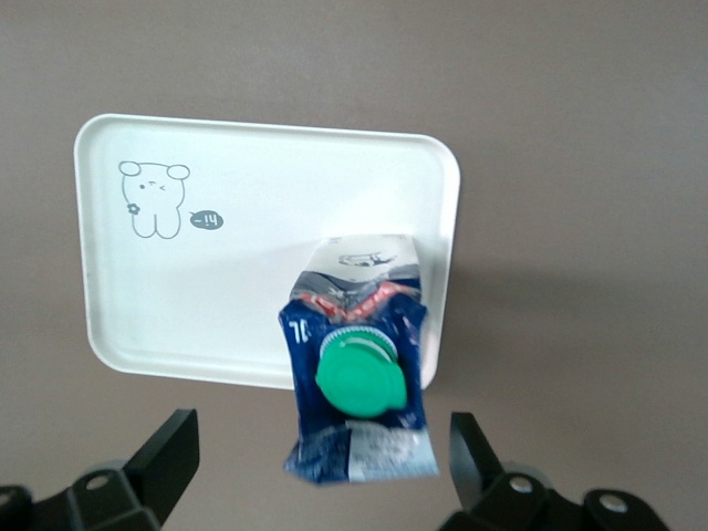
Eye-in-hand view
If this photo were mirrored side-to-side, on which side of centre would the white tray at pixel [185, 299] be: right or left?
right
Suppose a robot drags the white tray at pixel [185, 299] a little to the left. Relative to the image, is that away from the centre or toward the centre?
away from the centre
